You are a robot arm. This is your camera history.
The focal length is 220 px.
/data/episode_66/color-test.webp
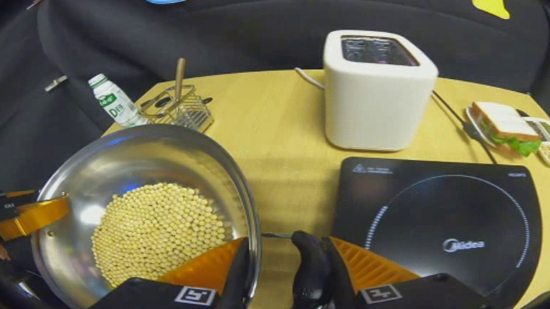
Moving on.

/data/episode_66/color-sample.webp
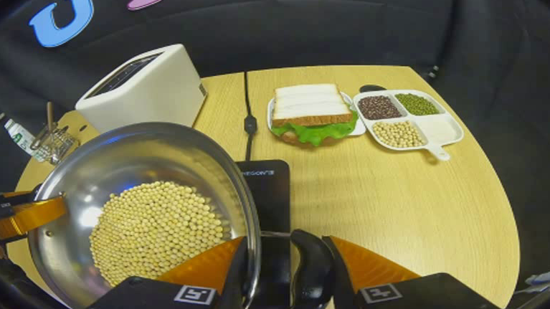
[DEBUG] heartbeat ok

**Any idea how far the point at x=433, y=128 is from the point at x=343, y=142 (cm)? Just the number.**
16.4

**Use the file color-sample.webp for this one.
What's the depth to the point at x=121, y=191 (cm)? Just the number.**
20.8

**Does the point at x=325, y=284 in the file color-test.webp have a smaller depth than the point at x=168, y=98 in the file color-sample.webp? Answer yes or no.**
Yes.

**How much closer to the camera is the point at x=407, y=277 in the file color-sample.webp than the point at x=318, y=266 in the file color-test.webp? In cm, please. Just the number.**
3.0

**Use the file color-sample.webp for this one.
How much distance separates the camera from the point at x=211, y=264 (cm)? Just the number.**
9.9

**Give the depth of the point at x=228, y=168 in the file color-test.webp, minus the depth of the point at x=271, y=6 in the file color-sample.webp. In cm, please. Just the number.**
-26.5

